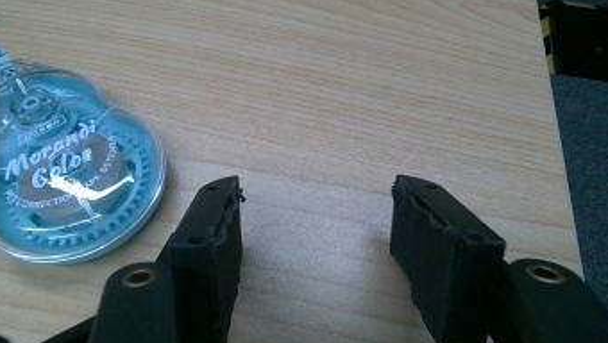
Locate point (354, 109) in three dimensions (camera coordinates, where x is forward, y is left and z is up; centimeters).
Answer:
(14.2, -1.8, 2.2)

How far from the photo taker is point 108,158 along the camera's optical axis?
0.110 meters

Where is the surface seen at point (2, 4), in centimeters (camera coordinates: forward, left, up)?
(16.7, 13.5, 7.5)

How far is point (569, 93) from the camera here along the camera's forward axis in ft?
3.504

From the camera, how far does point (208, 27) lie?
0.163 meters

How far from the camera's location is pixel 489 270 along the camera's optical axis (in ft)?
0.223

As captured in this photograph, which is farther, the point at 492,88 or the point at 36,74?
the point at 492,88

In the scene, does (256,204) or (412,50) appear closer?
(256,204)

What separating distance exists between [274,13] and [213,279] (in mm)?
136

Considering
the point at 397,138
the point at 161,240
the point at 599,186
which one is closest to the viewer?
the point at 161,240

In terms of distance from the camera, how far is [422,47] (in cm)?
16.1

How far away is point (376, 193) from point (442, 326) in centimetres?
5.6

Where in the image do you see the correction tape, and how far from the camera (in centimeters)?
[63, 183], 10.5 centimeters

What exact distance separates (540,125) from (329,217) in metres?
0.085

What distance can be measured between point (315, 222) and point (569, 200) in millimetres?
81

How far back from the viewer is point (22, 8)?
167 millimetres

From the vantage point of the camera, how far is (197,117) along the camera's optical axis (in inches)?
5.40

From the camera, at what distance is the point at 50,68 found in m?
0.131
